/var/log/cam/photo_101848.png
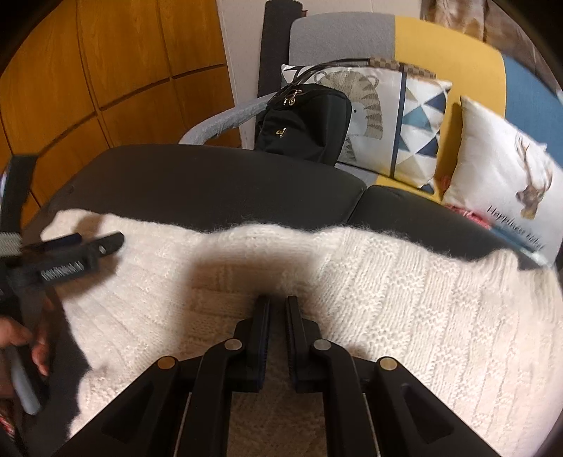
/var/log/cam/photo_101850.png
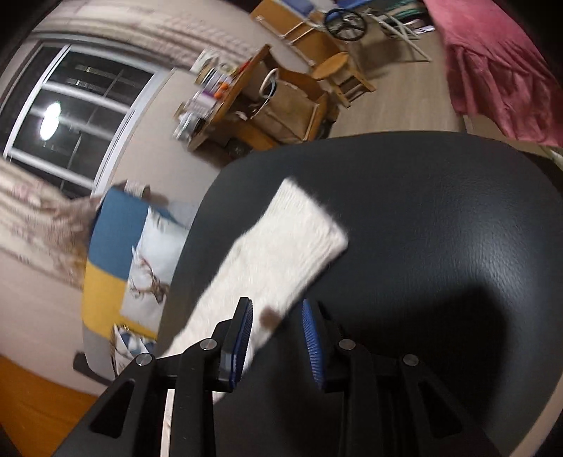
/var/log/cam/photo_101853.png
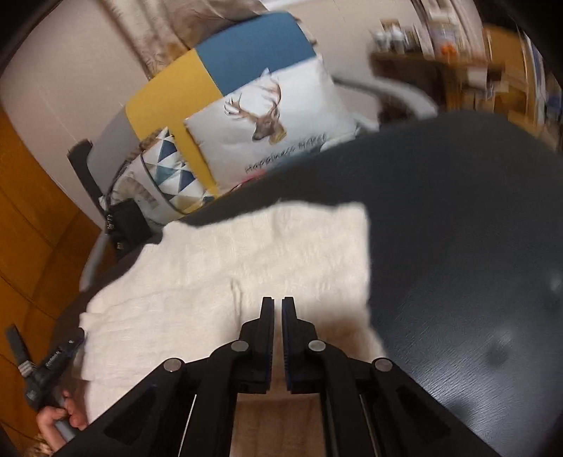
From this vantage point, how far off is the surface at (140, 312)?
approximately 227 mm
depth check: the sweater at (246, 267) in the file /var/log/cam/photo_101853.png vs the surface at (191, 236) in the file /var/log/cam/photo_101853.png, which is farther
the surface at (191, 236) in the file /var/log/cam/photo_101853.png
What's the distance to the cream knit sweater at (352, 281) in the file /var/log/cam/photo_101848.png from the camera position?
approximately 111 mm
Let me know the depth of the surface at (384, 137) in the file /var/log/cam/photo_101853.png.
approximately 245 mm
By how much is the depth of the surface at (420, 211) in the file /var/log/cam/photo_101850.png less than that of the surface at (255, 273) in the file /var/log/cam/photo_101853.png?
85 mm
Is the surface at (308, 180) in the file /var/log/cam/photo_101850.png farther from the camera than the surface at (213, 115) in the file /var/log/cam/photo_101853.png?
no
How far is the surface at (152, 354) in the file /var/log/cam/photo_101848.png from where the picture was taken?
approximately 91 mm
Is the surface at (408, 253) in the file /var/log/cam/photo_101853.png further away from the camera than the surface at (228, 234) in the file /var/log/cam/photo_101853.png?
no
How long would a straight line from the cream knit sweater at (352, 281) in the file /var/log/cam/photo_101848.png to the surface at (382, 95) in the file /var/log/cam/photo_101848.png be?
approximately 508 mm
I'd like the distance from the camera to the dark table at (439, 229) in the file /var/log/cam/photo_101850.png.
approximately 90 mm
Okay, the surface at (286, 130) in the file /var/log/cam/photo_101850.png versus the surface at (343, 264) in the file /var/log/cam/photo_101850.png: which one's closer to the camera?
the surface at (343, 264) in the file /var/log/cam/photo_101850.png
